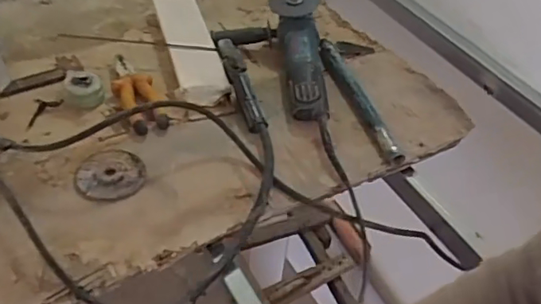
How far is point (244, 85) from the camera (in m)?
0.912
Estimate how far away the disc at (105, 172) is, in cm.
80.0
